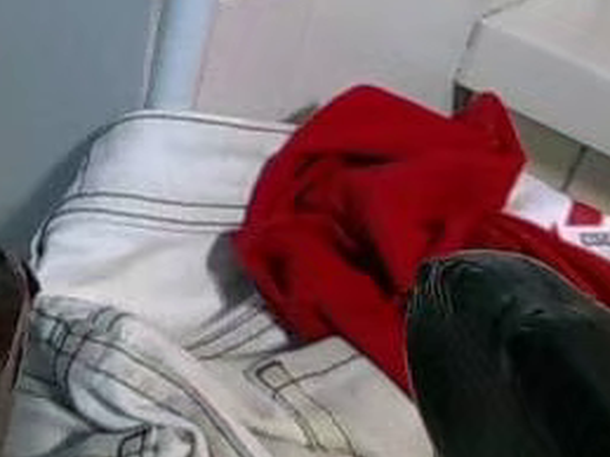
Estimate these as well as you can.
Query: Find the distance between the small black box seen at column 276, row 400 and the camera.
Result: I don't see a small black box.
Query: How far does the red garment seen at column 403, row 201 lie from the point of view of this shot?
Result: The red garment seen at column 403, row 201 is at a depth of 30.7cm.
Query: Determine whether pixel column 446, row 142 is positioned farther from the camera than pixel column 62, row 246.
Result: Yes.
Query: I'd like the distance from the camera to pixel column 500, row 354.
Result: Along the camera's viewing axis, pixel column 500, row 354 is 8.5cm out.
